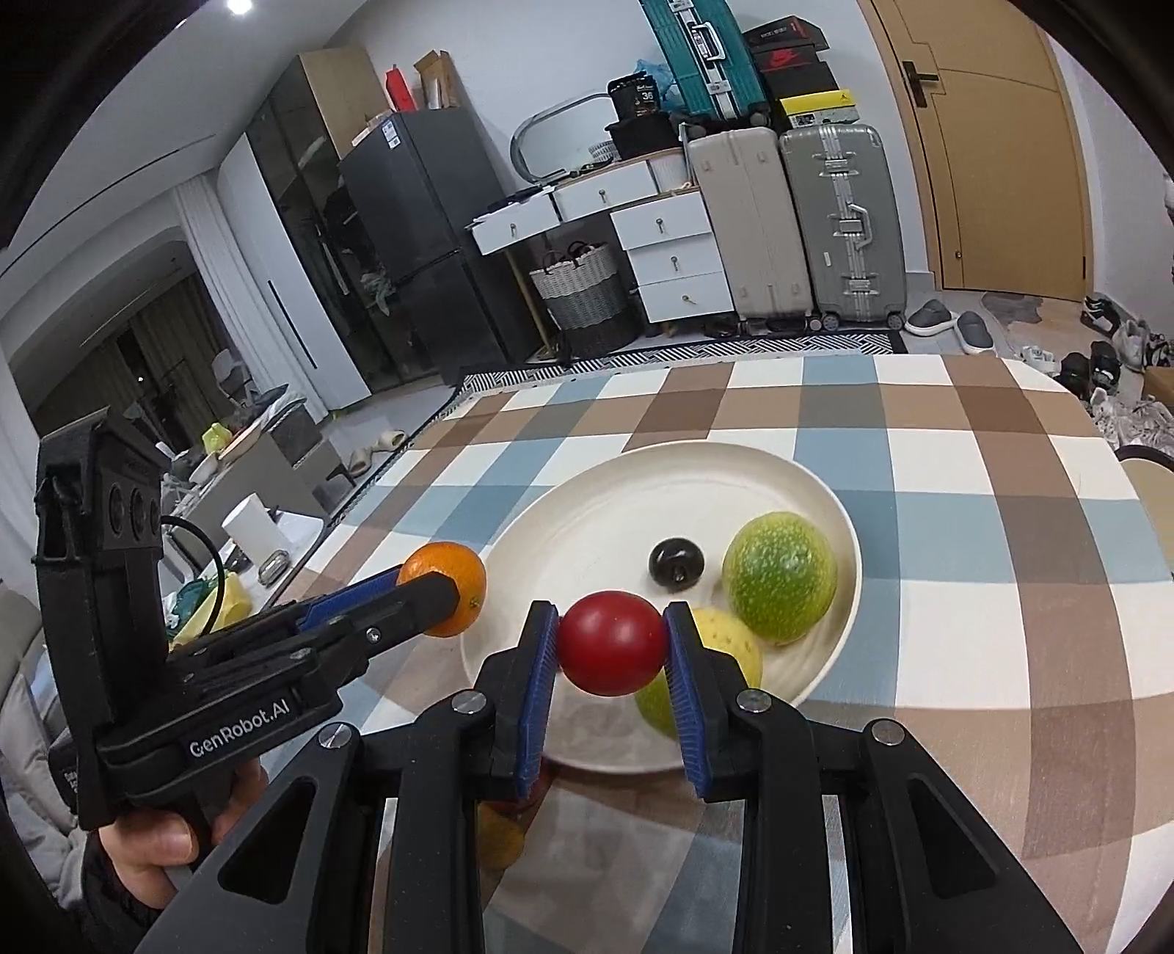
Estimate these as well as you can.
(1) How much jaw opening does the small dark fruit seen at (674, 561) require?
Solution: About 2.8 centimeters
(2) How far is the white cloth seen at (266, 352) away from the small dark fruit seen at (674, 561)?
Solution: About 411.5 centimeters
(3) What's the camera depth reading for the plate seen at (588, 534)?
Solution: About 29.7 centimeters
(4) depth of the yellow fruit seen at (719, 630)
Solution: About 15.9 centimeters
